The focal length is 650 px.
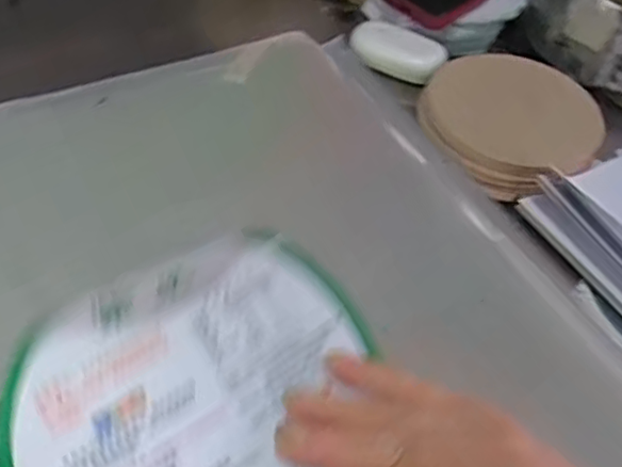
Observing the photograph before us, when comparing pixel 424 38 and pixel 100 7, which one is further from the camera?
pixel 100 7

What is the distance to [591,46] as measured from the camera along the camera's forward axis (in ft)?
2.04

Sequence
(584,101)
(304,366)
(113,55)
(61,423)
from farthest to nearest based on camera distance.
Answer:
1. (113,55)
2. (584,101)
3. (304,366)
4. (61,423)

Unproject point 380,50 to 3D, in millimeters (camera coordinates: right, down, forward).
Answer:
(70, -183, 655)

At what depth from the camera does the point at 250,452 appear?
0.805 feet

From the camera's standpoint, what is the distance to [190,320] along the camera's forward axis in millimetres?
264

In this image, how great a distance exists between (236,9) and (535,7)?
0.32 metres

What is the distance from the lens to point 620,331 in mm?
480

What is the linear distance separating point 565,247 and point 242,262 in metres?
0.33

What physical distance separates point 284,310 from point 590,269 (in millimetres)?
312

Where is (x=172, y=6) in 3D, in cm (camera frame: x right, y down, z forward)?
(-15.4, -25.1, 72.4)

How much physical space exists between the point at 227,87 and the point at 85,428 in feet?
1.37

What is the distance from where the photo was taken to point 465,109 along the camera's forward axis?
663mm

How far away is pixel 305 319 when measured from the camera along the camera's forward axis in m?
0.28

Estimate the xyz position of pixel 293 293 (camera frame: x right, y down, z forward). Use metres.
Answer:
(-0.008, 0.026, 0.283)

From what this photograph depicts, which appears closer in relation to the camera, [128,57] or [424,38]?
[424,38]

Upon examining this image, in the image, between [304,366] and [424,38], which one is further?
[424,38]

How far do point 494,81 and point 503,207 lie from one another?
0.16m

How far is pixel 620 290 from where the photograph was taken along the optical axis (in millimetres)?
481

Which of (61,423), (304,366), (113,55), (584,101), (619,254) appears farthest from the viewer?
(113,55)

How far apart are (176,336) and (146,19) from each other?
0.56 meters

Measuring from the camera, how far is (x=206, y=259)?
10.59 inches

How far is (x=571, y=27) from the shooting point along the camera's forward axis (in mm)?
629
